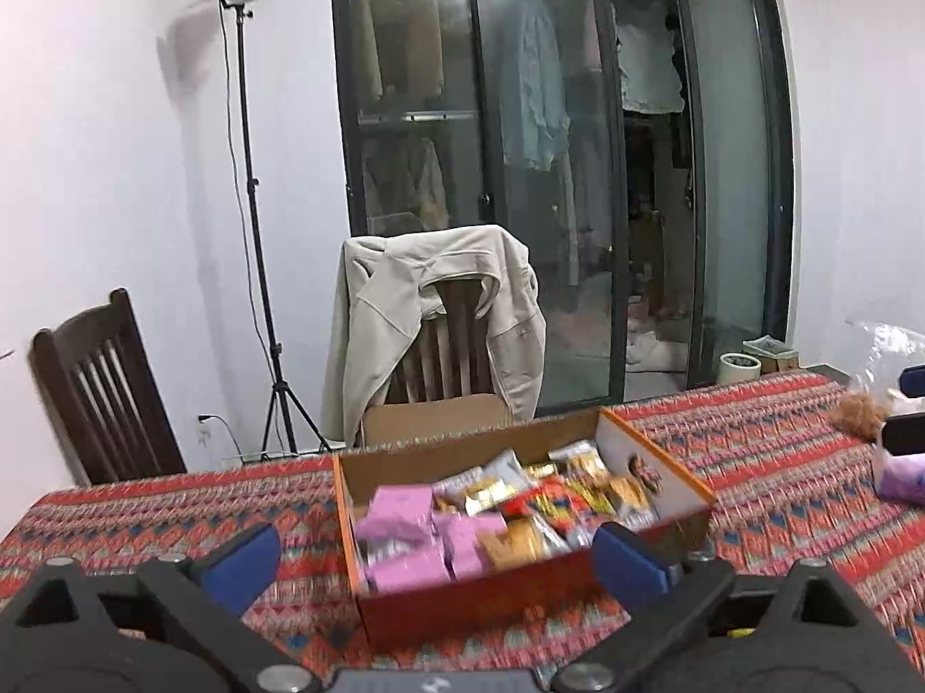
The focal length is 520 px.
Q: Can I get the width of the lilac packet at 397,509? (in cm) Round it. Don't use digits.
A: Six centimetres
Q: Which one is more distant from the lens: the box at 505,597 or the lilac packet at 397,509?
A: The lilac packet
